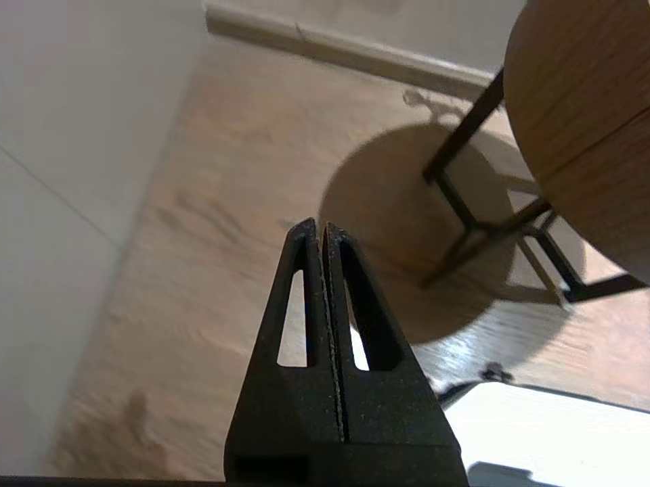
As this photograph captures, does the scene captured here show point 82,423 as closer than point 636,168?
No

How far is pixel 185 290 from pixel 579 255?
2.512ft

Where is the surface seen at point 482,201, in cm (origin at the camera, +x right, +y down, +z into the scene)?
(31.1, -8.3, 91.5)

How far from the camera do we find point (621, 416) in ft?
1.82

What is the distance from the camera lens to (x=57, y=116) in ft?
1.69

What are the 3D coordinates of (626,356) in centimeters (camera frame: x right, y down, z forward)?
(54.5, 20.7, 85.0)

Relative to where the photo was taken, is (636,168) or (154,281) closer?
(636,168)

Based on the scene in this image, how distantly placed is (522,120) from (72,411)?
2.648ft

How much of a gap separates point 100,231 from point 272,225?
1.047 ft

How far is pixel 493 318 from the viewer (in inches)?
33.54

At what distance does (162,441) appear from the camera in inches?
28.94

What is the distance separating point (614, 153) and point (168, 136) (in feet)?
2.66

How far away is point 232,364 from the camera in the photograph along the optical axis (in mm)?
785

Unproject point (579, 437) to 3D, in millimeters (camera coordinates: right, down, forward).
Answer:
(296, 228, 541)

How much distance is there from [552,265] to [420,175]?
0.31 meters

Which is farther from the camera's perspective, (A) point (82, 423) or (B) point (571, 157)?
(A) point (82, 423)

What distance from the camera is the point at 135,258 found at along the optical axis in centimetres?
82.9

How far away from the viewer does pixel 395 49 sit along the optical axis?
90.8 centimetres

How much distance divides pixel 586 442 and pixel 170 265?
0.70 meters

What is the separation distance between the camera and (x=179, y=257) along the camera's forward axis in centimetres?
83.8

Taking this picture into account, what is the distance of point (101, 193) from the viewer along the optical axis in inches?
27.04
